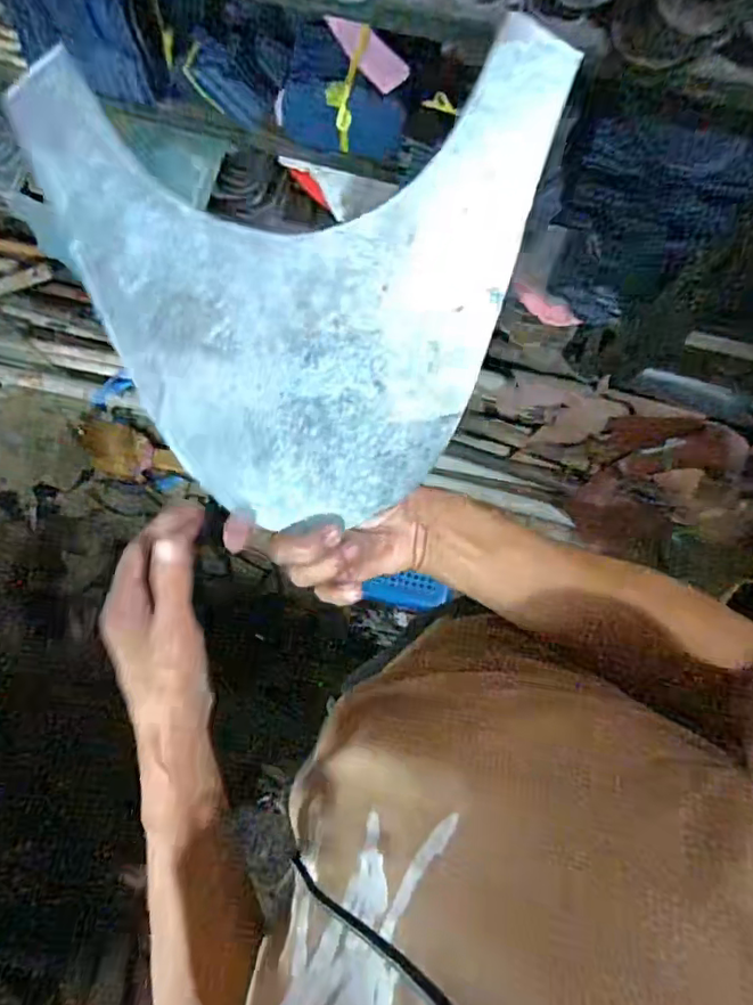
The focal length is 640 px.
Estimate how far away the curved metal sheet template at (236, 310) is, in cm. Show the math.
Edges: (5, 102), (567, 102)
Real size ≈ 33.2 cm
Size in pixels = 567 - 5 = 562 px
Depth = focal length · real size / size in pixels = 640 · 33.2 / 562 = 37.8 cm
